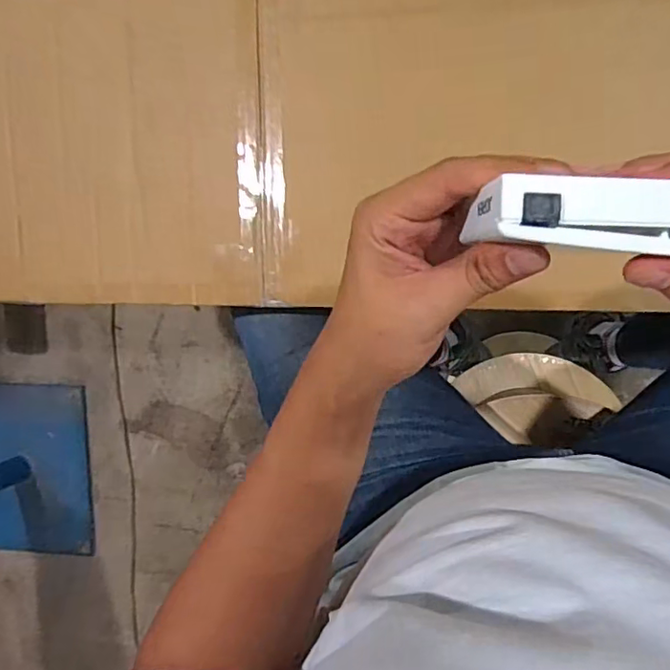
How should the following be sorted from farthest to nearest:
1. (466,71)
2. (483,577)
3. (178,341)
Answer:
(178,341) → (466,71) → (483,577)

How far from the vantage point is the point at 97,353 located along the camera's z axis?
4.929ft

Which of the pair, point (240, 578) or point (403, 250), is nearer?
point (403, 250)

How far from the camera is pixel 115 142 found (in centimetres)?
61.6

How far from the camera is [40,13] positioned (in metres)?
0.632

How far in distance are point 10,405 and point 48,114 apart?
44.21 inches

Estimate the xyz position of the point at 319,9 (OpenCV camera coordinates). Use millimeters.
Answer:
(-11, -304, 540)

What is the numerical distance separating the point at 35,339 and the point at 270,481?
148.1 centimetres

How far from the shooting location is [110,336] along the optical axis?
1.492 metres

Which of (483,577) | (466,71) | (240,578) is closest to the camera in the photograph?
(483,577)

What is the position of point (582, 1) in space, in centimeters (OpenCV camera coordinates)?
(22.7, -30.4, 49.3)

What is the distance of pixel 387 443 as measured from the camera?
519mm

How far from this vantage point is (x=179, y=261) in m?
0.603

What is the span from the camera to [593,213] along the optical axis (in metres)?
0.188

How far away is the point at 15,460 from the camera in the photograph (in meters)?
1.511

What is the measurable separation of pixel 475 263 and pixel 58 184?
53.5 centimetres

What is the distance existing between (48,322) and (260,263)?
3.801 feet

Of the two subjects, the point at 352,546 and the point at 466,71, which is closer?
the point at 352,546

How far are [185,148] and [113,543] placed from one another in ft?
4.066

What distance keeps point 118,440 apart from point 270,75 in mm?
1175

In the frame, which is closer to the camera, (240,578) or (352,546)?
(240,578)

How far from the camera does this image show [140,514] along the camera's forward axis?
4.917 feet

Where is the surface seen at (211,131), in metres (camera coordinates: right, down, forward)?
(-0.117, -0.200, 0.584)
